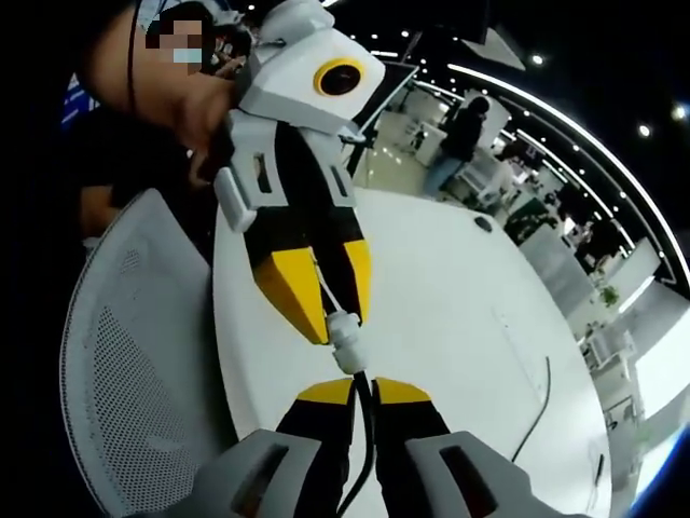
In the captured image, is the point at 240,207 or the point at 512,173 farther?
the point at 512,173

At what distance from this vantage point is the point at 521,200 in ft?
12.464

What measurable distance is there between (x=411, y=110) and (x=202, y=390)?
596.2cm

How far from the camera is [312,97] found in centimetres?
10.2

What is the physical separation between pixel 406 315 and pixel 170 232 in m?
0.395

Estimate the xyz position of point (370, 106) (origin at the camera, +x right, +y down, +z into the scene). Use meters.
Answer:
(0.038, -0.395, 0.456)

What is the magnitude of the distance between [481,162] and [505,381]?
2732 mm

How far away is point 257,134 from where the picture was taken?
0.097 m

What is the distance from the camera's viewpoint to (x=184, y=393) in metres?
0.177

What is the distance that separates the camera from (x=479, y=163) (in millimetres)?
2293

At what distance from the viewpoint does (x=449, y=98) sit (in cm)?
403.2

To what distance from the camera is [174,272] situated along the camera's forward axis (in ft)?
0.739

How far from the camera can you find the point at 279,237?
97 mm

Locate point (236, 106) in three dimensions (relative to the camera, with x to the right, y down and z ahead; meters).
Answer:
(-0.066, -0.091, 0.091)

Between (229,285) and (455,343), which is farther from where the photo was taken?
(455,343)

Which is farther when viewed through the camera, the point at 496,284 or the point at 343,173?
the point at 496,284

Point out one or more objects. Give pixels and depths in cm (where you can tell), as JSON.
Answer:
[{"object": "black cable", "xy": [364, 416]}, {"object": "gland", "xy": [345, 338], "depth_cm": 10.9}, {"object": "mesh chair", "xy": [129, 357]}]

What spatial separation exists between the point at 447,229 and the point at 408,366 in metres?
0.513
